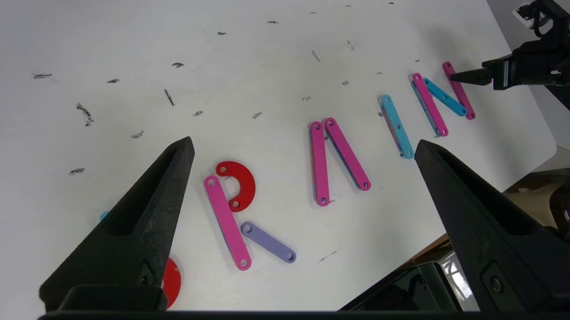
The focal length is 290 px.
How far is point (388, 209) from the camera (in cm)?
47.2
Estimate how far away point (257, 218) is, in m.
0.399
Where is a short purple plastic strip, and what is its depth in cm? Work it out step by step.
Location: (333, 129)
Edges: (327, 118), (367, 190)
Span in pixels = sqrt((367 - 327)^2 + (190 - 118)^2) = 82 px
Real span: about 13.1 cm
Distance from the camera = focal length * real span / span in pixels = 290 * 13.1 / 82 = 46.3 cm
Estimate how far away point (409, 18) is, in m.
0.579
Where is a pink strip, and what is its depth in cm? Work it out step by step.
Location: (224, 216)
Edges: (209, 176), (246, 269)
Span in pixels = sqrt((246 - 209)^2 + (269 - 176)^2) = 100 px
Real span: about 13.0 cm
Distance from the camera = focal length * real span / span in pixels = 290 * 13.0 / 100 = 37.7 cm
